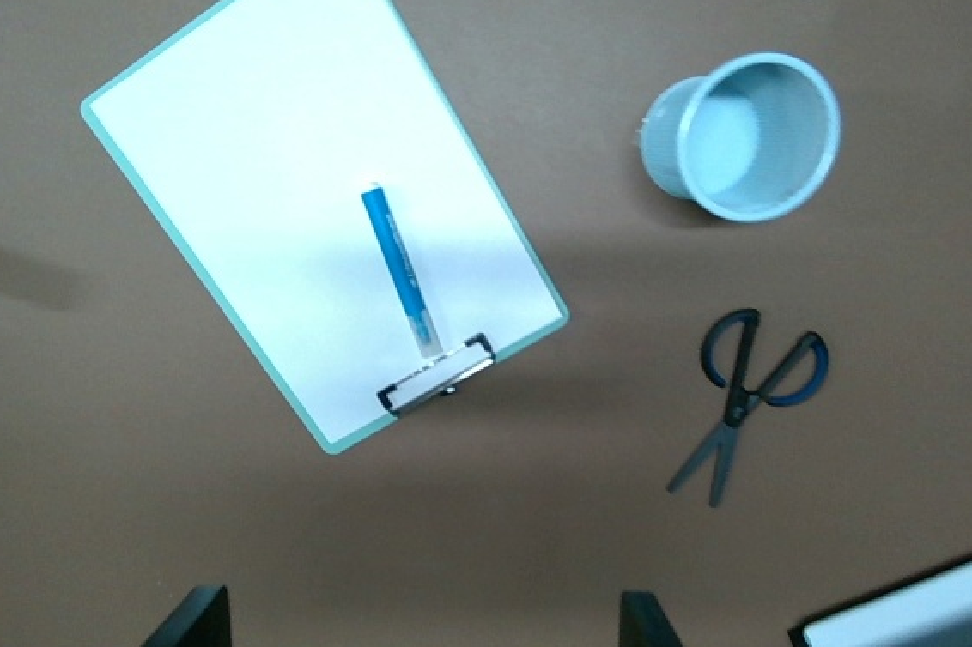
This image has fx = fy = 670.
Operator: Pushing the cup leftward: does that bring it nearer the image centre?
(a) no
(b) yes
Robot: (b) yes
Operator: Would rotating the camera to the left push the cup further from the centre of view?
(a) no
(b) yes
Robot: (b) yes
